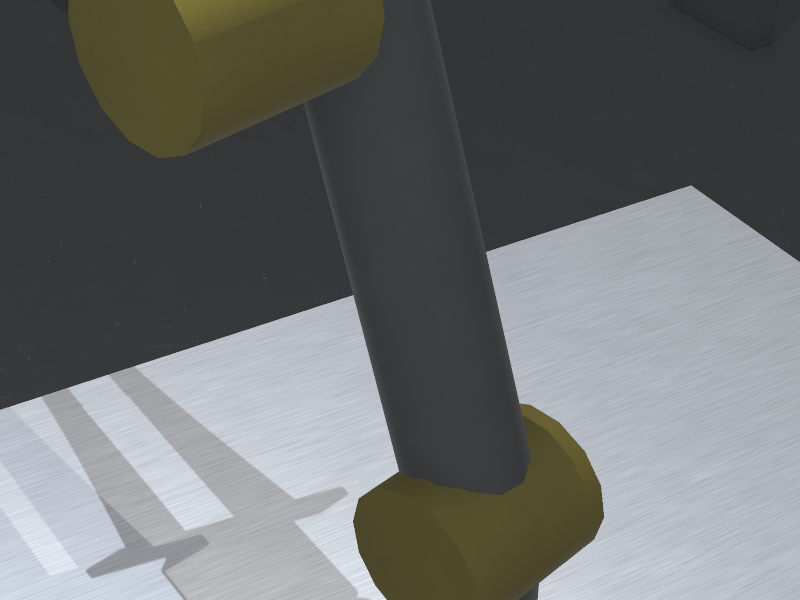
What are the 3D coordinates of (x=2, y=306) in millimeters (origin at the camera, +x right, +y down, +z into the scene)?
(-536, 9, 2017)

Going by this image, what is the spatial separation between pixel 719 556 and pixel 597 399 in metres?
0.132

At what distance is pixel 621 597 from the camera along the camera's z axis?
724 millimetres

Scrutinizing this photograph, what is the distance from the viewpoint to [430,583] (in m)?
0.527

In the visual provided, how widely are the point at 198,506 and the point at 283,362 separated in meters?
0.127

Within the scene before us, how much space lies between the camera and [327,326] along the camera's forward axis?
90.2cm

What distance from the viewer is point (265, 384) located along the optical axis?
0.856 metres

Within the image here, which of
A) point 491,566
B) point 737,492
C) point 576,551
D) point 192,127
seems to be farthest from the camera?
point 737,492

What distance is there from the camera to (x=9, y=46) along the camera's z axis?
104.76 inches

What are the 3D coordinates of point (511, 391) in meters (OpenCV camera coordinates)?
(0.039, 0.032, 0.521)

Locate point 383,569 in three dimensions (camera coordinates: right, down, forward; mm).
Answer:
(-6, 99, 547)

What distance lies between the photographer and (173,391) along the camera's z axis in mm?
851

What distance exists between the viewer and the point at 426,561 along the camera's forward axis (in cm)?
52.3

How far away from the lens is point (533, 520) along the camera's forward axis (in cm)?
52.5

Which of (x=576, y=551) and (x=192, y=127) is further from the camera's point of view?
(x=576, y=551)

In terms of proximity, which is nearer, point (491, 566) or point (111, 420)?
point (491, 566)

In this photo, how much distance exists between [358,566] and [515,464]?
0.236 metres

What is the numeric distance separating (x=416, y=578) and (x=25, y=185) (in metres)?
1.853

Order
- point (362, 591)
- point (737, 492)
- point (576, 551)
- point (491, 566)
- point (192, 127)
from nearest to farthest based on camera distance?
point (192, 127)
point (491, 566)
point (576, 551)
point (362, 591)
point (737, 492)

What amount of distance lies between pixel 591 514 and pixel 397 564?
73mm

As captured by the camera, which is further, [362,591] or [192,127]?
[362,591]

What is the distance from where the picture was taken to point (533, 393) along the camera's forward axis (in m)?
0.851
